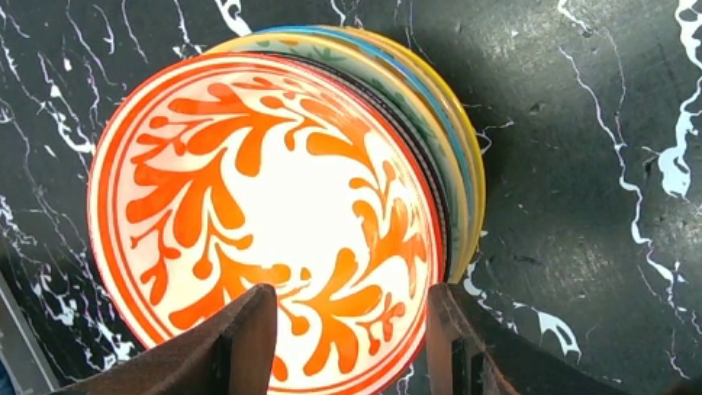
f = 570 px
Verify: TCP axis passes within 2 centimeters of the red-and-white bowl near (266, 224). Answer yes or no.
No

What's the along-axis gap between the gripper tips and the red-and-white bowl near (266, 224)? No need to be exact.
Approx. 0.06 meters

